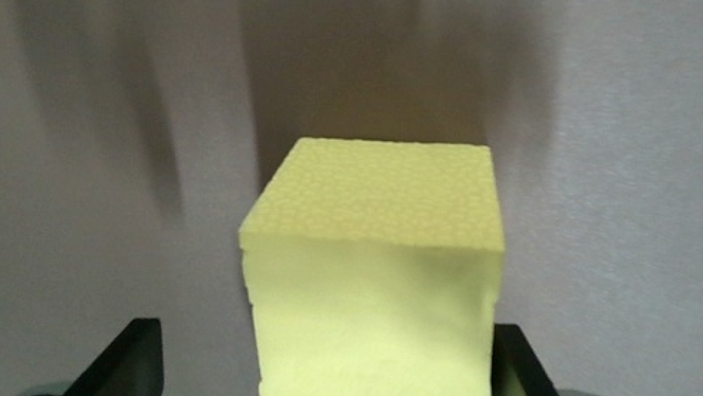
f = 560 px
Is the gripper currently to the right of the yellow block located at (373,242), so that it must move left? No.
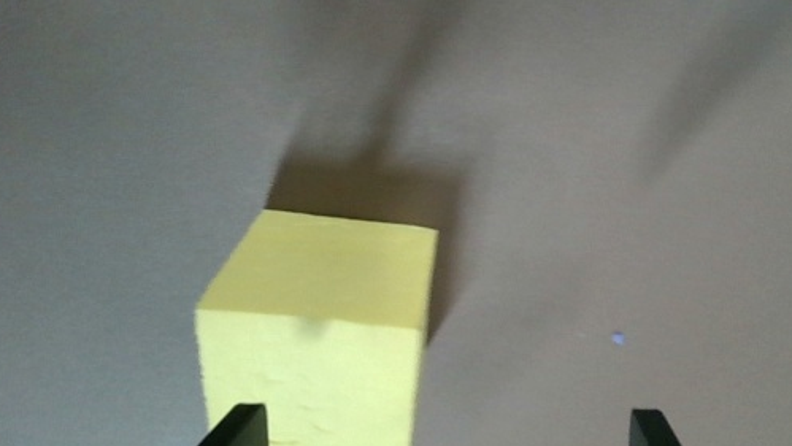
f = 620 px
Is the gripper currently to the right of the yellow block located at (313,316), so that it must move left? Yes.
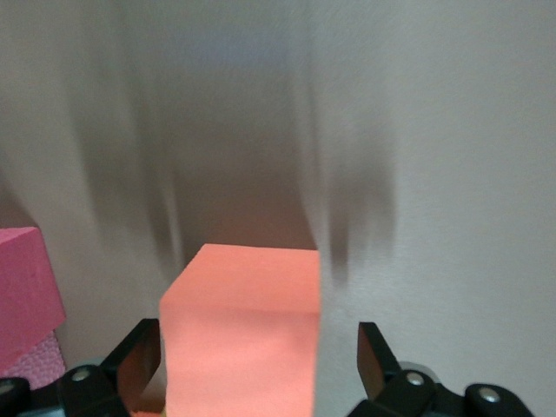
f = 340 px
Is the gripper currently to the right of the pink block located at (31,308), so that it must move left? Yes.
